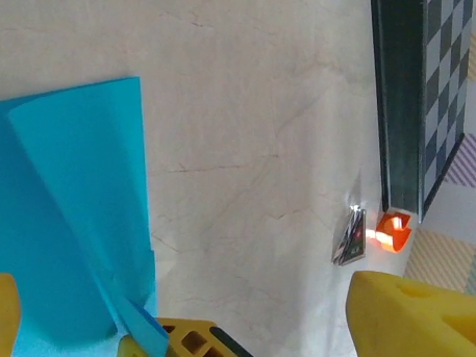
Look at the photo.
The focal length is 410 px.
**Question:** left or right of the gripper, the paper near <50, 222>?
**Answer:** left

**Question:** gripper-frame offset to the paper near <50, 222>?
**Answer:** left: 2.2 inches, down: 1.5 inches, forward: 3.0 inches

